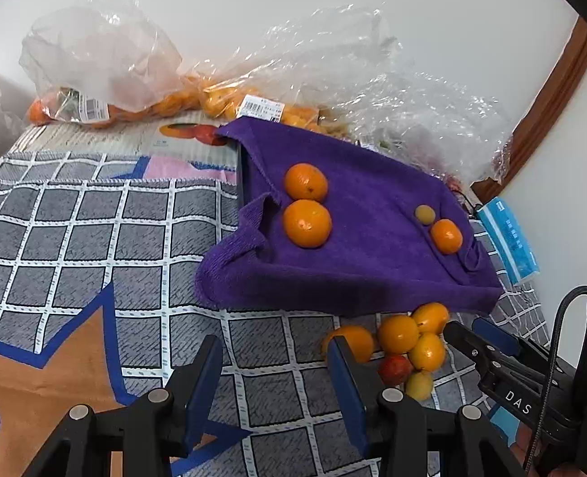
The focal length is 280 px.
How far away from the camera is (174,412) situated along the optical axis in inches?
2.48

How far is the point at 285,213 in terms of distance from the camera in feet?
0.734

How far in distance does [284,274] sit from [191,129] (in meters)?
0.232

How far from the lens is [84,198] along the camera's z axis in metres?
0.185

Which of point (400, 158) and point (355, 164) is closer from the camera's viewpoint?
point (355, 164)

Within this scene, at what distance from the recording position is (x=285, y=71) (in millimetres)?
323

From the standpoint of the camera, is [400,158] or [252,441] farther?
[400,158]

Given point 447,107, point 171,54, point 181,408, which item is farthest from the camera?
point 447,107

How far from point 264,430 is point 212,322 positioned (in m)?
0.074

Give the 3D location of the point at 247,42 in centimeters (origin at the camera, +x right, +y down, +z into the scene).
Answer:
(-5.4, -26.5, 29.9)

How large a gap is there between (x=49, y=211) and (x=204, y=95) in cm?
24.8

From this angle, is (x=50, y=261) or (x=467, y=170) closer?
(x=50, y=261)

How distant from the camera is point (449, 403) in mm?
187

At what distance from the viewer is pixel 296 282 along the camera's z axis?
173 millimetres

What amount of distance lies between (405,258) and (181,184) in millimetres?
235

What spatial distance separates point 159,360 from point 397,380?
6.36 inches

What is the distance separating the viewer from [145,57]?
197 mm

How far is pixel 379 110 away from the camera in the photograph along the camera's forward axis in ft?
1.164

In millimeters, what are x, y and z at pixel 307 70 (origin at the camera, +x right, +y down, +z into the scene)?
(23, -232, 331)

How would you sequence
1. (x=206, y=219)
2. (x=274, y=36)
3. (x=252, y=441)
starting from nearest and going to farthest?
(x=252, y=441), (x=206, y=219), (x=274, y=36)

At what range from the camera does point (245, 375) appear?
0.493ft

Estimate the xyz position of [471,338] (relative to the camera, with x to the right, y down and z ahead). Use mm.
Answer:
(136, 70, 168)

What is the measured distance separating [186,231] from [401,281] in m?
0.168
